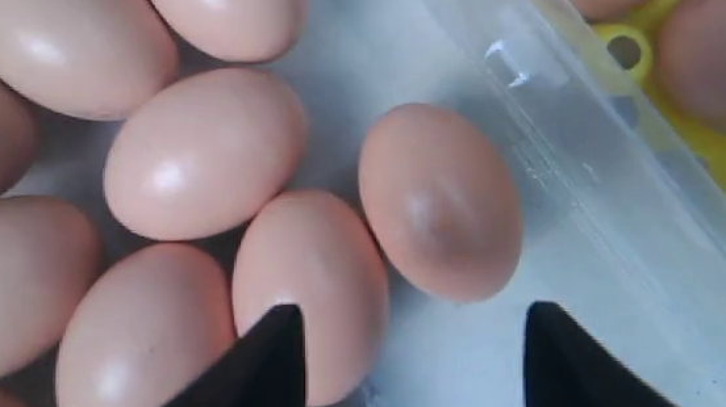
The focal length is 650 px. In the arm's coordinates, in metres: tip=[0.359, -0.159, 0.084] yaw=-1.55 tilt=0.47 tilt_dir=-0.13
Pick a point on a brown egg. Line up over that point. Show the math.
Brown egg: pixel (308, 255)
Going straight down, the gripper lands at: (397, 319)
Gap right in the image: about -0.023 m
Gap up in the image: about 0.016 m
Image right, in the arm's axes = (cos(yaw), sin(yaw)) = (cos(-1.55), sin(-1.55)) = (0.021, -1.000)
Image up, in the arm's axes = (-sin(yaw), cos(yaw)) = (1.000, 0.021)
Move = gap right * image right + gap up * image up = -0.023 * (0.021, -1.000) + 0.016 * (1.000, 0.021) = (0.016, 0.023) m
New position = tip + move = (0.359, -0.159) + (0.016, 0.023) = (0.375, -0.136) m
Distance to move = sqrt(0.016^2 + 0.023^2) = 0.028 m
Already lined up (within 0.02 m)? 0.028 >= 0.02, so no
